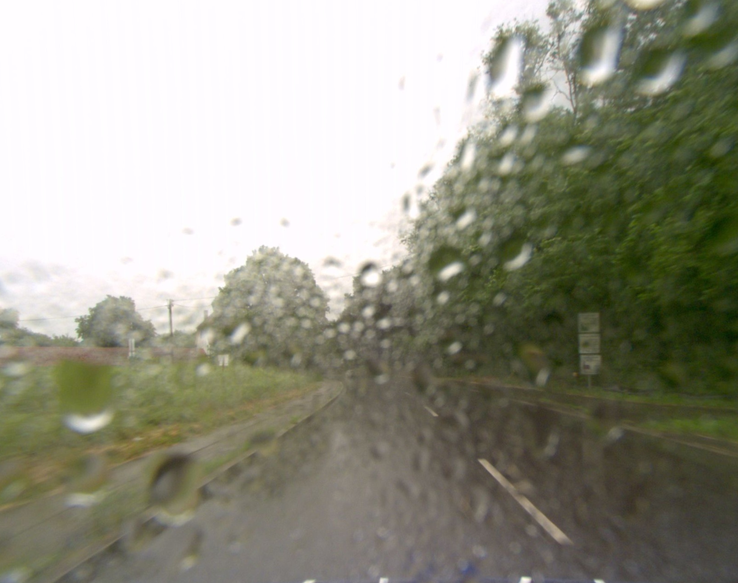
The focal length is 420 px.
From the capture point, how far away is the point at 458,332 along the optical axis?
2976cm

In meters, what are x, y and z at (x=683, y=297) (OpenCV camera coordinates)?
(8.02, 0.16, 10.54)

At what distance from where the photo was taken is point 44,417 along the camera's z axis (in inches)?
286

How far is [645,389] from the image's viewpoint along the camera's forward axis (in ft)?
43.8

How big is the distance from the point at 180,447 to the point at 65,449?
6.24ft

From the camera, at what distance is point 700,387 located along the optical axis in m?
12.0

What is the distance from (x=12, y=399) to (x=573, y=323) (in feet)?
60.7

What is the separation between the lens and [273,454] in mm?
8067

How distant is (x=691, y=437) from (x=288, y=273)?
5161 cm

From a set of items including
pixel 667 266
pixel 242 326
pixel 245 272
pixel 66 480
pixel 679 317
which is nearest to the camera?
pixel 66 480

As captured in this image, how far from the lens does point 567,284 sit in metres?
15.6

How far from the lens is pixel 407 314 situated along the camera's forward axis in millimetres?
60326

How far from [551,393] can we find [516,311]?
12.5 feet

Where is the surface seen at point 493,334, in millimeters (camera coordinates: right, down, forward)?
(7828, 2688, 25888)

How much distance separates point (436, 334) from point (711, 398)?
87.6ft

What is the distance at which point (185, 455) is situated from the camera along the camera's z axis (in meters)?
7.51

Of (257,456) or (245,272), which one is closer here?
(257,456)

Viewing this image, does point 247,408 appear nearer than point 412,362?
Yes

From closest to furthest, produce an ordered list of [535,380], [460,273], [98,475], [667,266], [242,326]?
[98,475] → [667,266] → [535,380] → [460,273] → [242,326]

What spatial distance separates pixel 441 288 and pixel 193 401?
1880 centimetres

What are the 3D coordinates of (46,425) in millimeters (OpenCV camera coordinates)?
(-5455, 2267, 7041)

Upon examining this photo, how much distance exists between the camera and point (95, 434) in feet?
23.7
